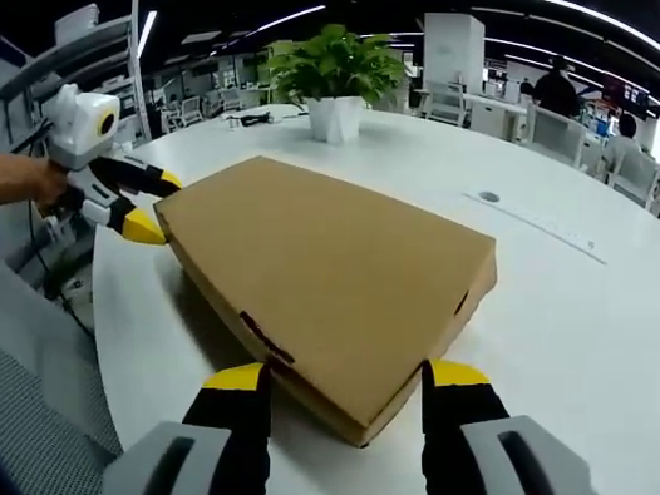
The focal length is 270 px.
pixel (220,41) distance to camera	4892 millimeters.
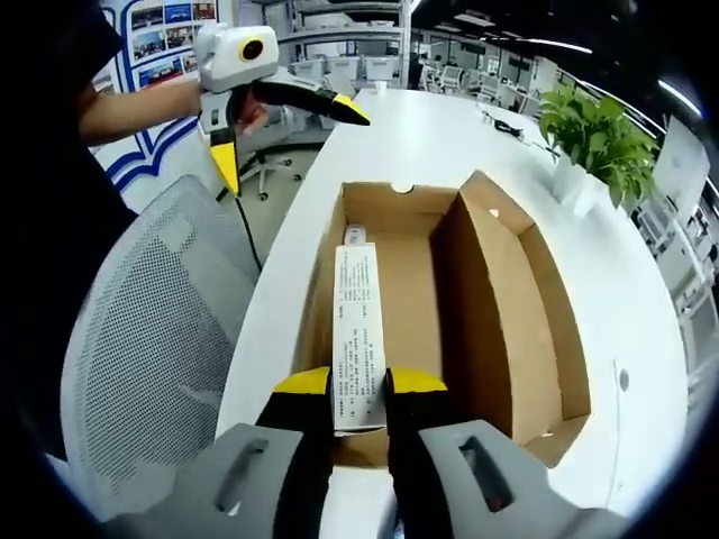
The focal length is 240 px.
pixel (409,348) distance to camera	246 millimeters.
